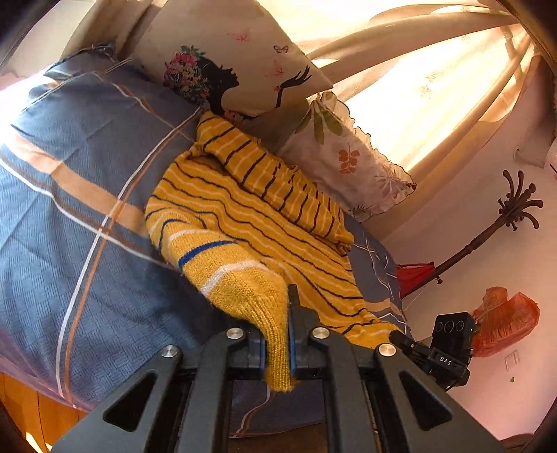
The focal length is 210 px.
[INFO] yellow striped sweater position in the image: (265, 223)
